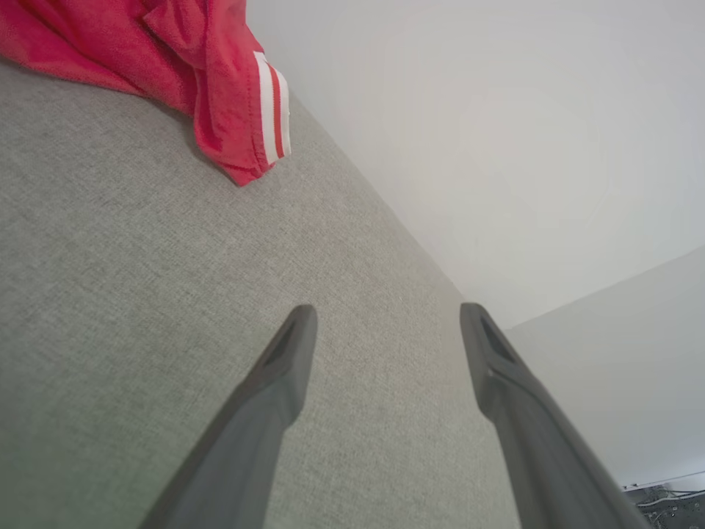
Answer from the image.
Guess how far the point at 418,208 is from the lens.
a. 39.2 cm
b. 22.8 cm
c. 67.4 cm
c. 67.4 cm
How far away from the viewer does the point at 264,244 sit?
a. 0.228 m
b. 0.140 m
a. 0.228 m
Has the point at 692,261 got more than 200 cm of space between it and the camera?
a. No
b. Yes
a. No
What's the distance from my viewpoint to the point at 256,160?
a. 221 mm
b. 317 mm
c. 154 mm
a. 221 mm
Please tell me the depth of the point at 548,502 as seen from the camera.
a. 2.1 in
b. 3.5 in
a. 2.1 in
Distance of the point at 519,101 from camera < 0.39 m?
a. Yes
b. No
b. No
